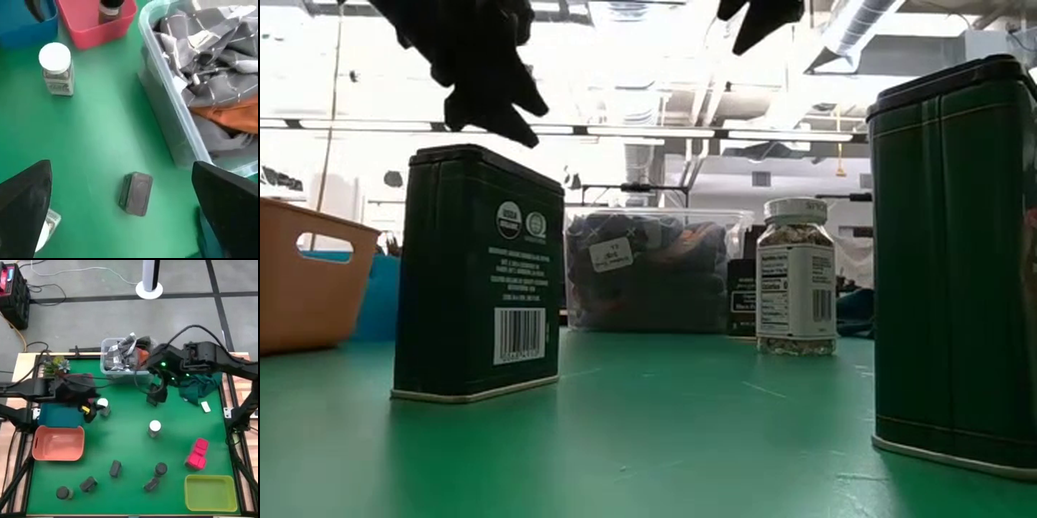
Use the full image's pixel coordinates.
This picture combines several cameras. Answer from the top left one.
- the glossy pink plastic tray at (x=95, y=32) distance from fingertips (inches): 14.5
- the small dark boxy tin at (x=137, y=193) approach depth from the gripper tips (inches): 6.9
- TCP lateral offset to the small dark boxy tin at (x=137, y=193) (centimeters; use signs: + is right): 3.9
